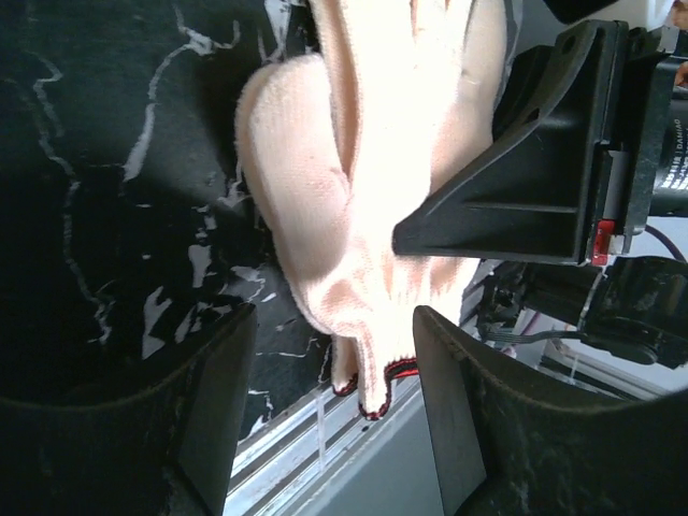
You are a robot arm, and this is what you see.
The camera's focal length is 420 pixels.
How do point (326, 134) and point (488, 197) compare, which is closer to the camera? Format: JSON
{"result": "point (326, 134)"}
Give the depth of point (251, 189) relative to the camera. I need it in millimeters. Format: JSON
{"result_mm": 130}
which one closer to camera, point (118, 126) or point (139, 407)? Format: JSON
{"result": "point (139, 407)"}
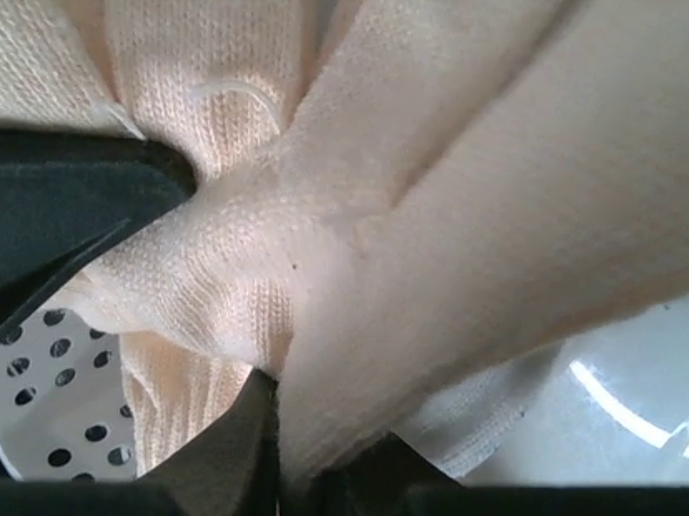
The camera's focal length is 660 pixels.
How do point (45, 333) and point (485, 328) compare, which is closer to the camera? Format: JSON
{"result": "point (485, 328)"}
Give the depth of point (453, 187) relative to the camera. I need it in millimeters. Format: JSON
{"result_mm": 92}
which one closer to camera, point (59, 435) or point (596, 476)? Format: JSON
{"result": "point (596, 476)"}
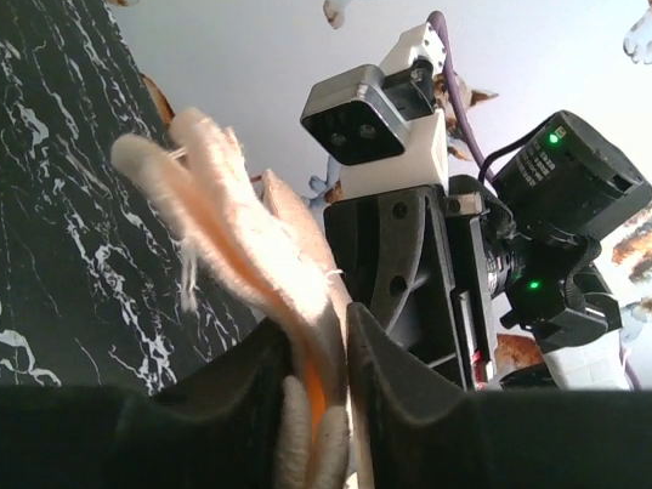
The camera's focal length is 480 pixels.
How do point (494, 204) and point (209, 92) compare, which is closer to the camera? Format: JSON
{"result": "point (494, 204)"}
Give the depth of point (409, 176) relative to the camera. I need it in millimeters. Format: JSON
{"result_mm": 232}
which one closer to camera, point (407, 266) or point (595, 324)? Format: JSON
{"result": "point (407, 266)"}
